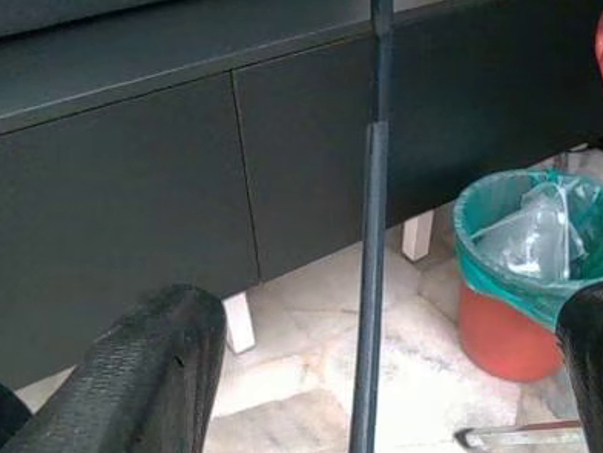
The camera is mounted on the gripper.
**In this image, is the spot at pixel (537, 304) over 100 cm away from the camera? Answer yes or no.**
no

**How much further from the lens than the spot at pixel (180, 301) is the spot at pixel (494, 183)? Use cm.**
about 89.7 cm

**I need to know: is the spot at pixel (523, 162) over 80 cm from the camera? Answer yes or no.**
yes

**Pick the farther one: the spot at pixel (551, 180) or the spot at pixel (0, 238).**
the spot at pixel (551, 180)

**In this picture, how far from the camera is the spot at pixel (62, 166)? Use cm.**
about 66.6 cm

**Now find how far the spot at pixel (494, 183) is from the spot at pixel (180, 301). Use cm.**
about 95.8 cm

